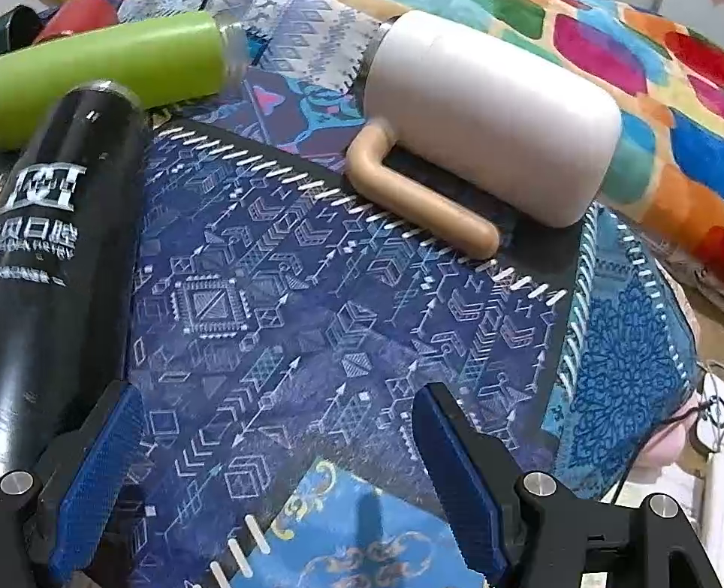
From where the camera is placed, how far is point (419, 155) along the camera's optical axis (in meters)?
0.25

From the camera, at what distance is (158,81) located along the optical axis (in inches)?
9.64

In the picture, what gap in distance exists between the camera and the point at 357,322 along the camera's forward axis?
0.639ft

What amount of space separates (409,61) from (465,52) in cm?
2.9

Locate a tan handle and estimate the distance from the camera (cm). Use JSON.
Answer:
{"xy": [414, 199], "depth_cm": 22.5}

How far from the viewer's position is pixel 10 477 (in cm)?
6.2

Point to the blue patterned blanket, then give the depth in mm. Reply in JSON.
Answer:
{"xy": [325, 318], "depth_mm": 193}

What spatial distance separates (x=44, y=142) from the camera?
0.474 feet

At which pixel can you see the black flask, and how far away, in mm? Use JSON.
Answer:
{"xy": [39, 273], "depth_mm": 113}

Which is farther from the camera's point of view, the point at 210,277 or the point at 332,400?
the point at 210,277

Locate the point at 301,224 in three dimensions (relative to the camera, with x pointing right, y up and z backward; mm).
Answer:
(-29, 34, -224)

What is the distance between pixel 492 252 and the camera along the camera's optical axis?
220 millimetres

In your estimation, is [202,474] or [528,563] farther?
[202,474]

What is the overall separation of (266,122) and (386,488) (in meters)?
0.23

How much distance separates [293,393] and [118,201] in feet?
0.32

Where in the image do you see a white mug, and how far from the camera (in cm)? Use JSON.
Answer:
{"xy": [492, 125], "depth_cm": 21.1}

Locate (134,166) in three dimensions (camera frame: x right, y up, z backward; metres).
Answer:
(-0.094, 0.054, -0.172)

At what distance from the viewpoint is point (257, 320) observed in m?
0.19

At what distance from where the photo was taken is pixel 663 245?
0.49m

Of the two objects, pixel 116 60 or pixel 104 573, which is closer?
pixel 104 573

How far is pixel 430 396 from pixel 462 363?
8.4cm
